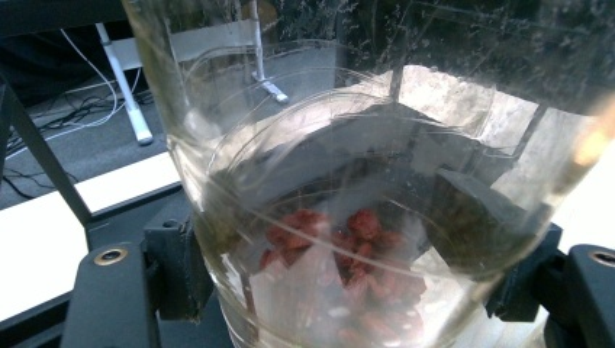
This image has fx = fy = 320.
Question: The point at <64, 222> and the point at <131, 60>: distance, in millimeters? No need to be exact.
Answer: 1769 mm

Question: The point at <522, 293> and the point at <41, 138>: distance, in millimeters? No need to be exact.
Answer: 295 mm

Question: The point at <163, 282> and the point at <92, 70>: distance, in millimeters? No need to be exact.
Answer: 2281 mm

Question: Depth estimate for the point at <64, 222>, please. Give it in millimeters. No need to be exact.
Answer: 295 mm

